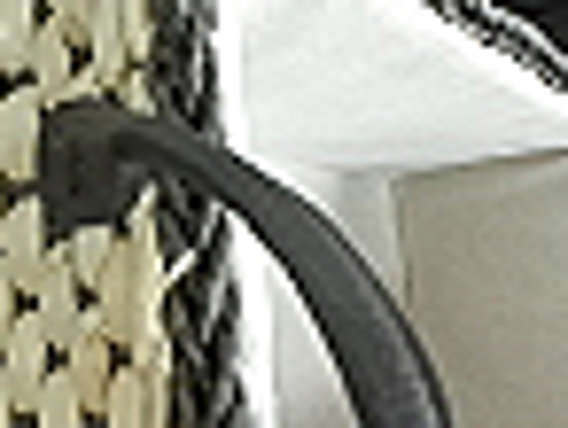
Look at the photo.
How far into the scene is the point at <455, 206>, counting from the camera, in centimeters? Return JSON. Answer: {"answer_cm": 49.9}
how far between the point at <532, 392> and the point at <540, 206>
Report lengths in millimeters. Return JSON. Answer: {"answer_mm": 125}
